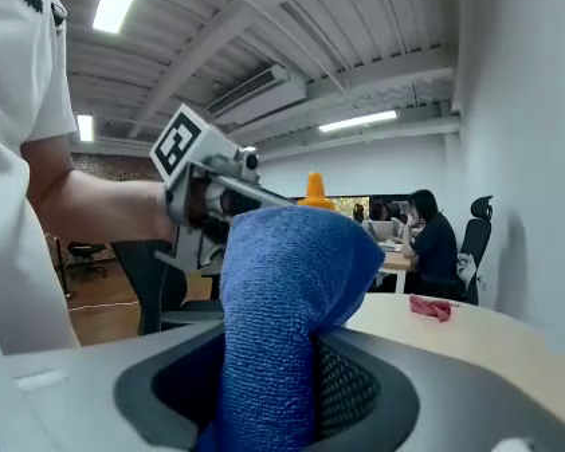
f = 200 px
What is the depth value of the surface at (113,318), in cm? Just the number.
178
How far off is the surface at (368,90) from whoever took this picture, in cm? Just the number.
230
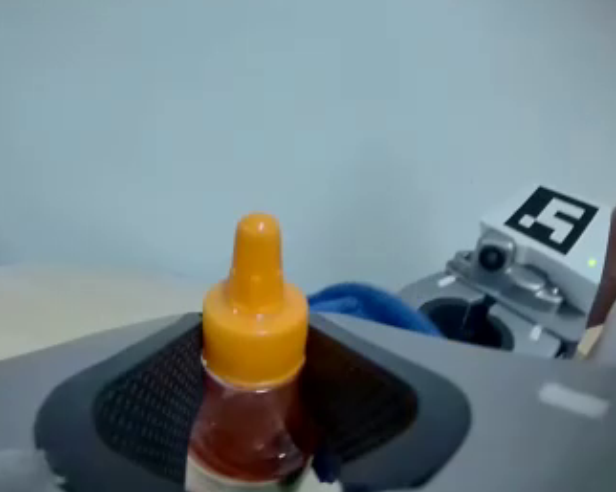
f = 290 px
What is the depth value of the surface at (364,257), in cm? Just the number.
94
How far off is the surface at (154,190) from whoever took this picture, in cm? Just the number.
77
